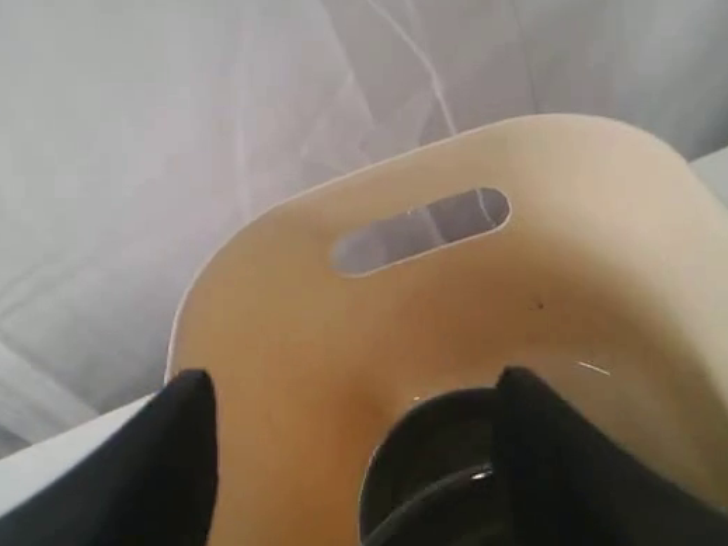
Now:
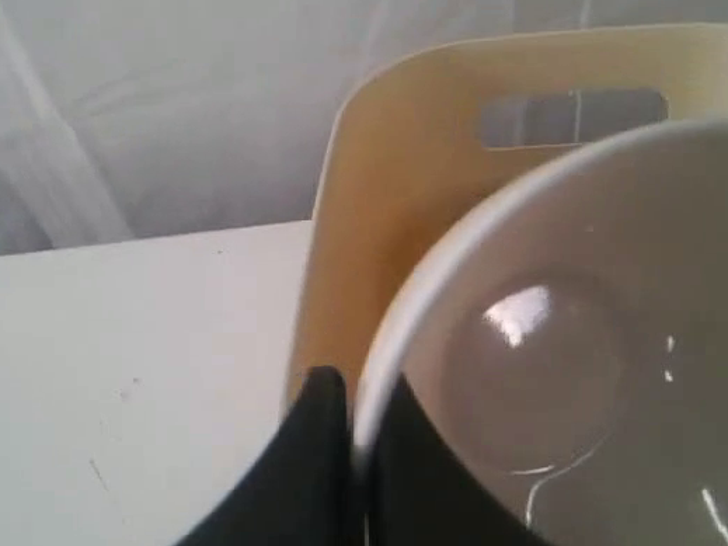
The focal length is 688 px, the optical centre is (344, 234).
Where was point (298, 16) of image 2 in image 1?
[165, 172]
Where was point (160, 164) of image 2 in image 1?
[89, 337]
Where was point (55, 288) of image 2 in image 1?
[14, 498]
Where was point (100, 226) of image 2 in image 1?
[54, 408]
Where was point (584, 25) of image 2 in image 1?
[441, 97]
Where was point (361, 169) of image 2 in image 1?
[225, 352]
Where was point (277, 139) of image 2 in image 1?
[192, 281]
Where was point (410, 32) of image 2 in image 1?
[279, 153]
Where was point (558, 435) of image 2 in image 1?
out of view
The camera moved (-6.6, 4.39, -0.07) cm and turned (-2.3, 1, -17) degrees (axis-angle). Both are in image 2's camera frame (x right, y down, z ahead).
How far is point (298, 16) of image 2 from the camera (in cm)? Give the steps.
Match in image 1: (165, 172)
Lens distortion: small
Corrected for the turn = (165, 172) rotated by (2.3, -1, 17) degrees = (182, 92)
Shift in x = 182 - 298 = -116 px
Pixels from centre = 182 - 344 = -162 px
Depth = (focal length * move right - pixels from centre * move ahead) / shift = (688 * (-6.6) - (-162) * (-0.07)) / (-116) = (-4540.8 - 11.34) / (-116) = -4552.14 / (-116) = 39.2 cm
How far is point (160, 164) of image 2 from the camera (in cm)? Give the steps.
Match in image 1: (89, 337)
Lens distortion: small
Corrected for the turn = (89, 337) rotated by (2.3, -1, 17) degrees = (61, 229)
Shift in x = 61 - 160 = -99 px
Pixels from centre = 61 - 344 = -283 px
Depth = (focal length * move right - pixels from centre * move ahead) / shift = (688 * (-6.6) - (-283) * (-0.07)) / (-99) = (-4540.8 - 19.81) / (-99) = -4560.61 / (-99) = 46.1 cm
